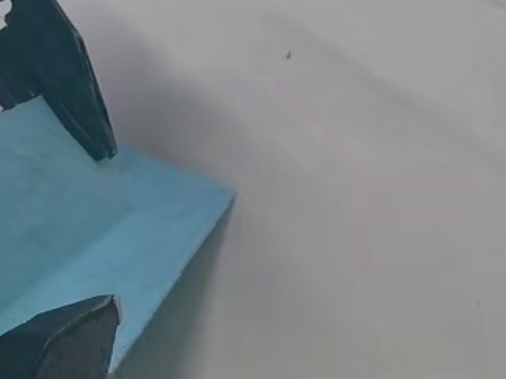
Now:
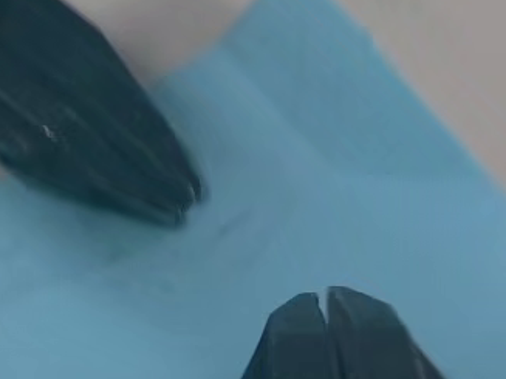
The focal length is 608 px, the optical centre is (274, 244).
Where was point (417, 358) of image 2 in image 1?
on the gripper
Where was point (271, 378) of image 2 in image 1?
on the gripper
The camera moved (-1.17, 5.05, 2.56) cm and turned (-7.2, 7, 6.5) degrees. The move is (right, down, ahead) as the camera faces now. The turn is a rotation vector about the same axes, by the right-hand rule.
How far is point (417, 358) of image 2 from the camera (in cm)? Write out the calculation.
In image 1: it moves with the camera, so can't triangulate
Depth by eye ≈ 7.1 cm
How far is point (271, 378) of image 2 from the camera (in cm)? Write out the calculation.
In image 1: it moves with the camera, so can't triangulate
Depth by eye ≈ 6.7 cm
